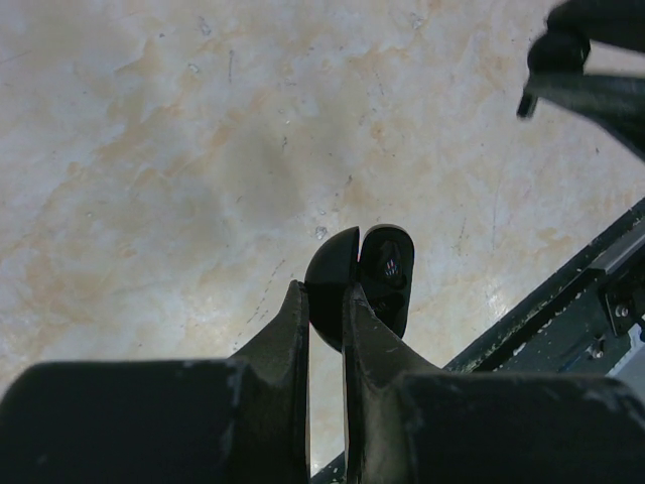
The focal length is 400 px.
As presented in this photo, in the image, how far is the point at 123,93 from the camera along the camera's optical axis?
0.706 feet

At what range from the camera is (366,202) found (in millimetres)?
289

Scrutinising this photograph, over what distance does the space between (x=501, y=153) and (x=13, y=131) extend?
343mm

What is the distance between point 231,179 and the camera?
0.808 feet

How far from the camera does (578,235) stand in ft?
1.320

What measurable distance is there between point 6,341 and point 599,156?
0.509 meters

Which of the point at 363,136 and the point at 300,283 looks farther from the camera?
the point at 363,136

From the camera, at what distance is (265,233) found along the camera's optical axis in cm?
26.0

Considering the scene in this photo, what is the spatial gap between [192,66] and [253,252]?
0.118 m

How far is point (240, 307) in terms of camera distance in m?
0.259

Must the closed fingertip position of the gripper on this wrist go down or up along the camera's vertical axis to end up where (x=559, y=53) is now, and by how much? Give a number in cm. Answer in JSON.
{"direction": "up", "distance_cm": 7.5}

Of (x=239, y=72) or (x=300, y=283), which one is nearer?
(x=300, y=283)

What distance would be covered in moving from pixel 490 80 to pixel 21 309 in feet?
1.193

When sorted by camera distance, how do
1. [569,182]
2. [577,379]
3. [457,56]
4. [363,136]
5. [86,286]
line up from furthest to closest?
1. [569,182]
2. [457,56]
3. [363,136]
4. [86,286]
5. [577,379]

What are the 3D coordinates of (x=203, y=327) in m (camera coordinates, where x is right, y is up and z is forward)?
(-0.079, -0.054, 0.250)

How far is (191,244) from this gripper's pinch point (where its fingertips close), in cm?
12.6

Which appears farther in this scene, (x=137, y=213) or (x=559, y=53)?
(x=137, y=213)

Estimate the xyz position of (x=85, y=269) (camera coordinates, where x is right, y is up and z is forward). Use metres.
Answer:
(-0.136, -0.015, 0.218)

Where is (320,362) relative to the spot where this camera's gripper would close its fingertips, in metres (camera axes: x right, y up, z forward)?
(-0.006, -0.069, 0.141)

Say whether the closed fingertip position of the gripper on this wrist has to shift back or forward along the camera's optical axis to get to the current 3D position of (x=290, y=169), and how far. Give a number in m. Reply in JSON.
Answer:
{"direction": "forward", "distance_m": 0.112}

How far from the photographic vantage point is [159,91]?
223mm

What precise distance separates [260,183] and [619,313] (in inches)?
16.58

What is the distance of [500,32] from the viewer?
0.324 metres

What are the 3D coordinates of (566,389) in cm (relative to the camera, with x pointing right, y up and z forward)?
(2.0, -1.2, 3.3)

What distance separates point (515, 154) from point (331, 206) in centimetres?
18.7

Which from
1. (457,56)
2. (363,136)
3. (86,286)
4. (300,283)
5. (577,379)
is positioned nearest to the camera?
(577,379)

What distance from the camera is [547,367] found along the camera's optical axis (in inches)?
15.79
